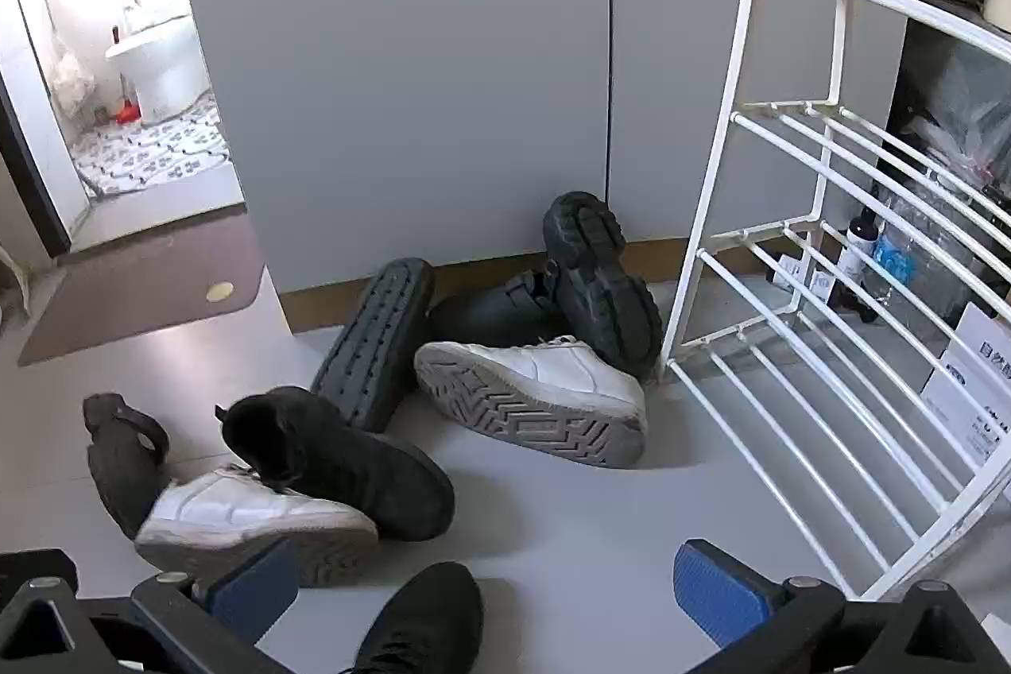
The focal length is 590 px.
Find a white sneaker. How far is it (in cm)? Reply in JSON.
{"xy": [552, 398], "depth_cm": 66.3}
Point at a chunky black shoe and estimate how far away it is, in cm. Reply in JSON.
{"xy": [610, 308], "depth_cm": 72.4}
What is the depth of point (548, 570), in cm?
61.7
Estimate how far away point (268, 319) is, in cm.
93.2
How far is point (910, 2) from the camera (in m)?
0.28
